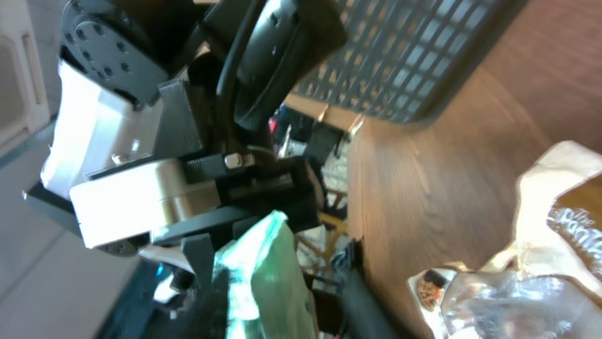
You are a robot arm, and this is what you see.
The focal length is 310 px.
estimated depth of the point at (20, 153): 106.5 inches.
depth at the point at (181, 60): 7.3 inches.
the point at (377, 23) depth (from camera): 16.2 inches.
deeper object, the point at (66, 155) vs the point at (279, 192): The point at (66, 155).
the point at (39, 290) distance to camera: 113.3 inches.
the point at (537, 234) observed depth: 9.3 inches.
